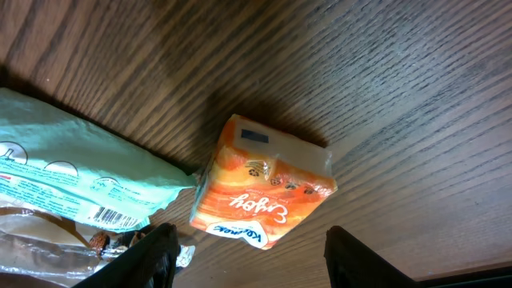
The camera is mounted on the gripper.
Question: What left-right and up-down translation of the end effector aligns it with the orange snack packet at pixel [267, 181], leaving depth alone? [m]
Answer: 0.006 m to the right and 0.010 m up in the gripper's frame.

Question: Tell me whether the teal packet at pixel [75, 171] sits left of the fingers. Answer yes or no.
Answer: Yes.

Question: Say the depth of the orange snack packet at pixel [267, 181]. [m]
Answer: Around 0.112 m.

Question: In the gripper's frame of reference, is the teal packet at pixel [75, 171] up or down from the jaws' axis, and how much? [m]
Answer: Offset is 0.011 m up.

Question: how far ahead along the gripper direction is the teal packet at pixel [75, 171]
[m]
Answer: Still 0.029 m.

